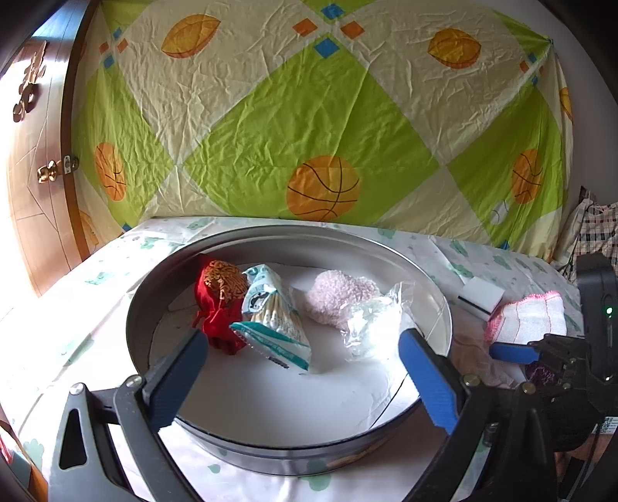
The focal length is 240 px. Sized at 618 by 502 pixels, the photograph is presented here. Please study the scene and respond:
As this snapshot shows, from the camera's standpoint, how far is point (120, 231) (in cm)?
56.1

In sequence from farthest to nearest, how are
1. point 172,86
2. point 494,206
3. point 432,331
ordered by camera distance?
point 494,206
point 172,86
point 432,331

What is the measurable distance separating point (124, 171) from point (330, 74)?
51.9 centimetres

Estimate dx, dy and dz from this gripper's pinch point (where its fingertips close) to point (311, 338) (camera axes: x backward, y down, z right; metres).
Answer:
(-0.077, 0.033, 0.009)

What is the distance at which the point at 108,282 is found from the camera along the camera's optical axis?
26.9cm

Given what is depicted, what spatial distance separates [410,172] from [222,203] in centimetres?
40.1

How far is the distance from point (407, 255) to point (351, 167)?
19.6 cm

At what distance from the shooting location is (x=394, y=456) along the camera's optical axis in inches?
4.50

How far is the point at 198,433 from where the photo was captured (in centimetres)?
8.0

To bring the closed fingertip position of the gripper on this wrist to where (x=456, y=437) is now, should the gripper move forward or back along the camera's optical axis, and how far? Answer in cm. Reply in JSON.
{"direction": "back", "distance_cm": 8.9}

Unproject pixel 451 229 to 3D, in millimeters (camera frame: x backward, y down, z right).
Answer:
(-481, -82, 357)

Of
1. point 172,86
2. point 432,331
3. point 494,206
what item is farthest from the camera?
point 494,206

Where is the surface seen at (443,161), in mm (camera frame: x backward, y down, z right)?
(-390, -213, 293)

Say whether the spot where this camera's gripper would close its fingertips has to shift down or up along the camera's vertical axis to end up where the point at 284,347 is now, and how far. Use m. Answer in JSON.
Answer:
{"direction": "down", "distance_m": 0.027}

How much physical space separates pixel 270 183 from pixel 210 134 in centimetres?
16.4

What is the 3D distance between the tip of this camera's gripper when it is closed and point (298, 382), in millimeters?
71

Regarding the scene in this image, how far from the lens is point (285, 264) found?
0.325m

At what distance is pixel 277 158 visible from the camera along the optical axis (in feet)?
1.369

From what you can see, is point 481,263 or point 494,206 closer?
point 481,263

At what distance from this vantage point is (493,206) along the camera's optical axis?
428 mm

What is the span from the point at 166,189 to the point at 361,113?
1.468 feet

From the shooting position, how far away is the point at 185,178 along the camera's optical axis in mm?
447

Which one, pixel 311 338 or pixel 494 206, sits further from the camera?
pixel 494 206

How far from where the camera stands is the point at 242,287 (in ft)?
0.762

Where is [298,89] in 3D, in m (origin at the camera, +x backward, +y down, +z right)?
(-0.344, -0.317, -0.007)

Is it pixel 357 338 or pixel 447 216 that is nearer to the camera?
pixel 357 338

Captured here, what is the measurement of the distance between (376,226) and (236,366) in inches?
16.71
